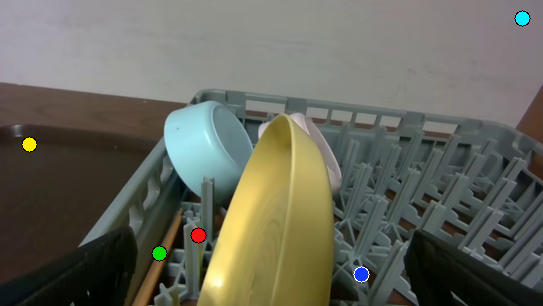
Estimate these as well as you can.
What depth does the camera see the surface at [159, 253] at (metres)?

0.251

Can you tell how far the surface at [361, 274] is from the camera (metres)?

0.269

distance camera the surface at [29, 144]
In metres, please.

0.410

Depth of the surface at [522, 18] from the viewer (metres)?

0.519

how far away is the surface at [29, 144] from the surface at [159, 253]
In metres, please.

0.322

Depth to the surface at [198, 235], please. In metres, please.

0.202

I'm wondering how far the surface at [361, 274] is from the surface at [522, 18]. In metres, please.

0.594

